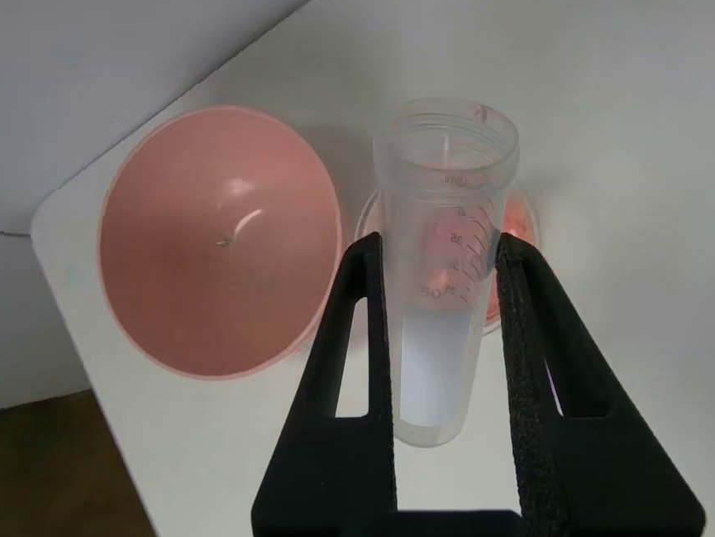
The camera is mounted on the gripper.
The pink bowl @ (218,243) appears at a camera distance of 368 mm.
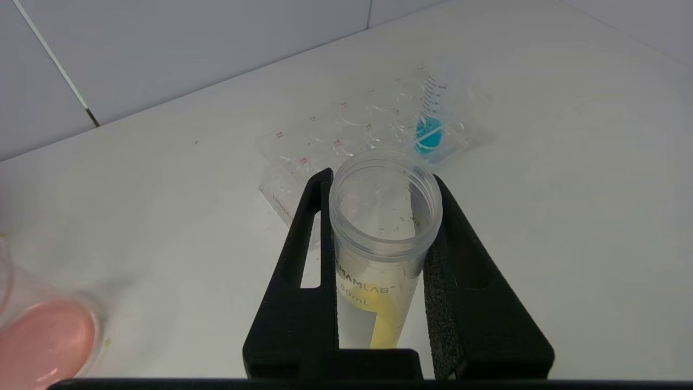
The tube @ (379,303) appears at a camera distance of 112 mm.
